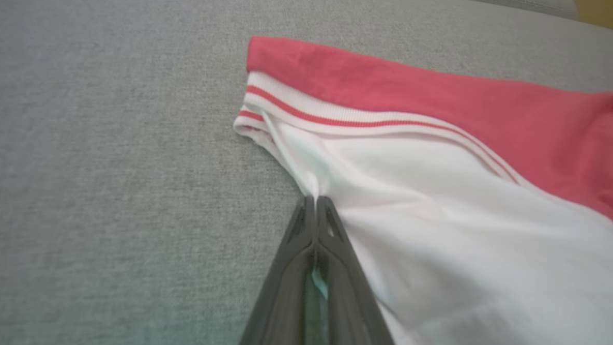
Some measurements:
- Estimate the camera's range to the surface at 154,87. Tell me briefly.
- 4.9 inches.
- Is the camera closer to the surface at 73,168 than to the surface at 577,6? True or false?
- true
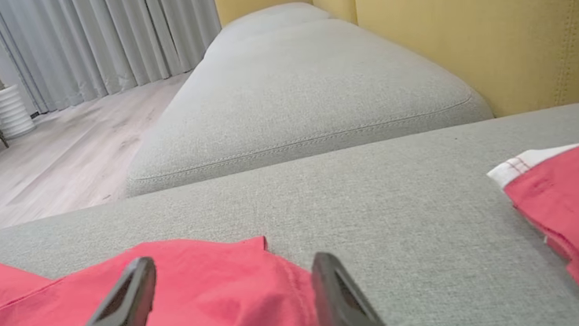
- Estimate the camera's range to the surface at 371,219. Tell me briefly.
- 10.1 inches.
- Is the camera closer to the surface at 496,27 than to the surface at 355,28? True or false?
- true
